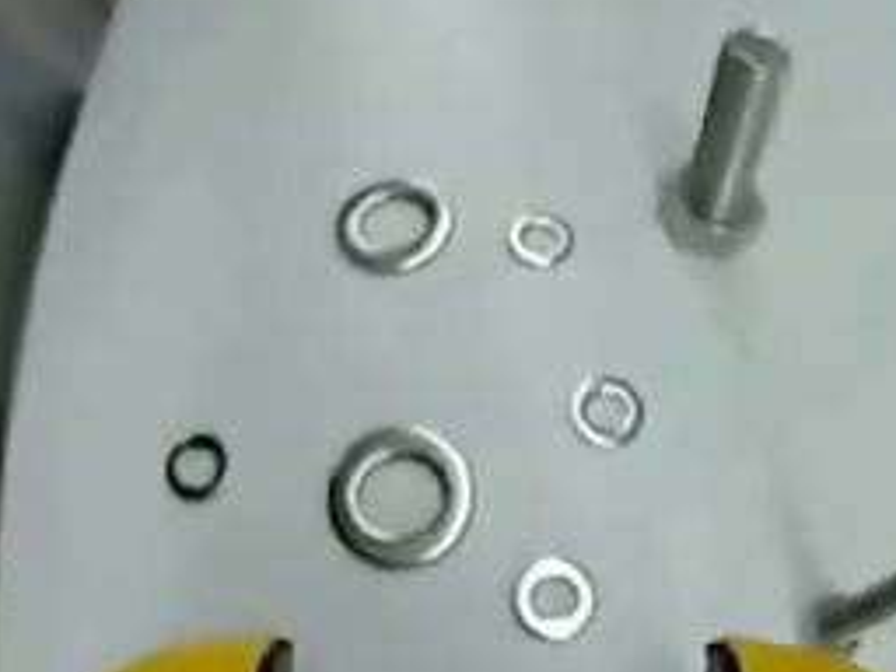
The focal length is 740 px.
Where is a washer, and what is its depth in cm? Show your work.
Position in the image: (386, 446)
Opposite edges: (330, 498), (470, 498)
Size in the image = 470 - 330 = 140 px
Real size ~ 3.4 cm
Depth = focal length * real size / size in the image = 740 * 3.4 / 140 = 18.0 cm
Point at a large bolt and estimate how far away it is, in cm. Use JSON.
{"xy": [712, 204], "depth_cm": 20.2}
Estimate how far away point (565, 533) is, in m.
0.169
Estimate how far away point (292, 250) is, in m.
0.221
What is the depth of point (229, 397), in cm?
19.4
